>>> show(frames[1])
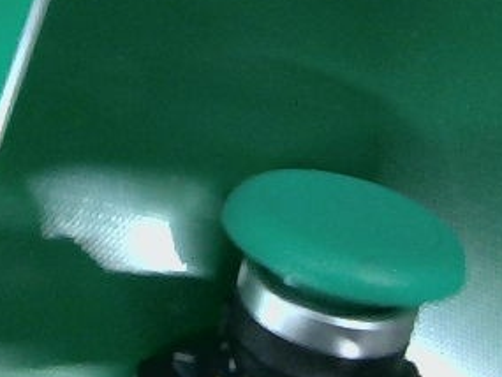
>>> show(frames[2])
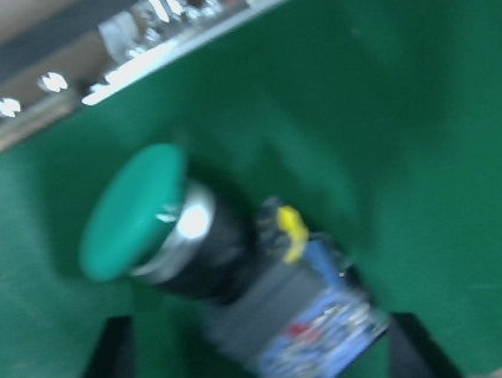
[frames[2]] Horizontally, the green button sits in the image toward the left.
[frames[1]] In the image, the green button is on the right.
